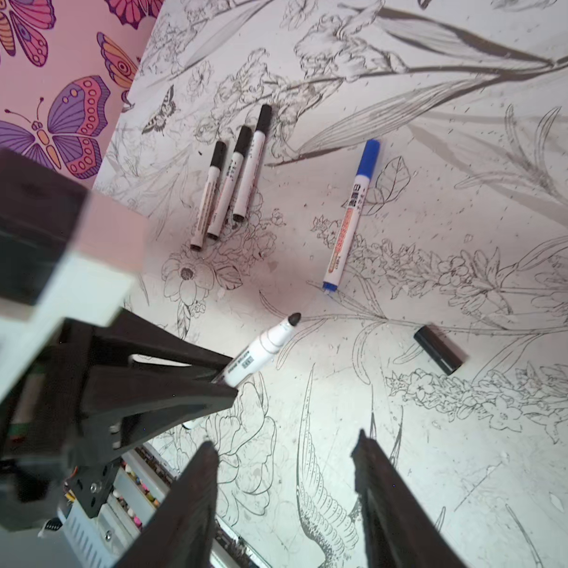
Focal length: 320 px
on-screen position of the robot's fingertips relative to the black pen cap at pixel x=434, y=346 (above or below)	below
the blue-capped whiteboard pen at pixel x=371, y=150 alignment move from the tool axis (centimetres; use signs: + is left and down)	(-8, -5)
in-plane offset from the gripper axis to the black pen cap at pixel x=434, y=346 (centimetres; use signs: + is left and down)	(-11, 6)
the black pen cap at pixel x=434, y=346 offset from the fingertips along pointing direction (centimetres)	12
